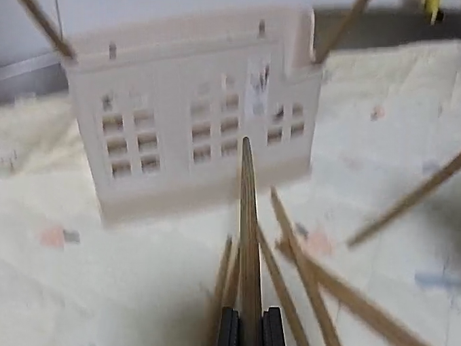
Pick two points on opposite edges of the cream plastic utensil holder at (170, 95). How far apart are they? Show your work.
Physical size ~ 15.2 cm
Opposite edges: (184, 16), (216, 201)
Apparent size = sqrt((216 - 184)**2 + (201 - 16)**2) = 188 px
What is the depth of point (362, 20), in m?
0.433
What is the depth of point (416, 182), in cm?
37.8
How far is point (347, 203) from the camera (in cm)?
35.4
